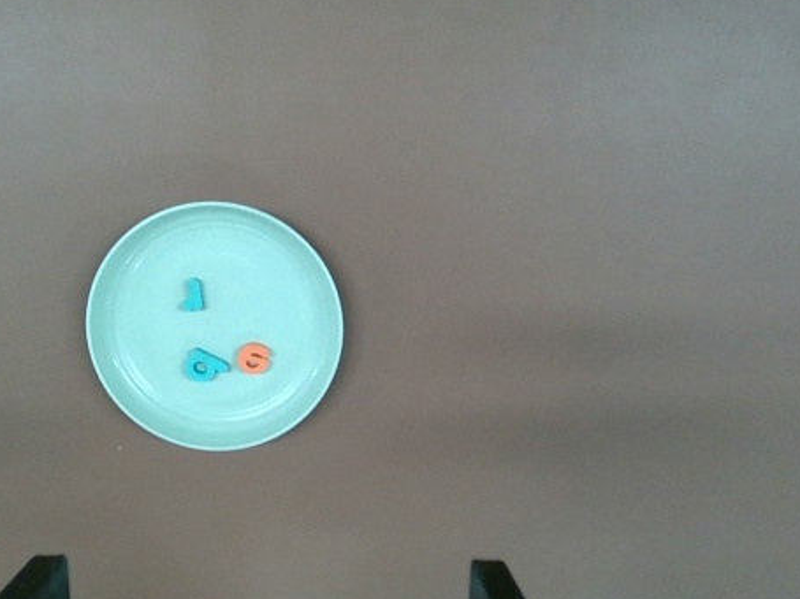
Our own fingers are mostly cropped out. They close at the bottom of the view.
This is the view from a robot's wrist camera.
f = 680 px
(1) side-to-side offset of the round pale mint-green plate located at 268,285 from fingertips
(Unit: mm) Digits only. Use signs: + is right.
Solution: -27
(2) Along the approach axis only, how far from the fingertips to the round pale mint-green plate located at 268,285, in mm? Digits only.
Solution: 385
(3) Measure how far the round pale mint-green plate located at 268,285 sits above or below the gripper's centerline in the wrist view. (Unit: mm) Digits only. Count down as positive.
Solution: -49
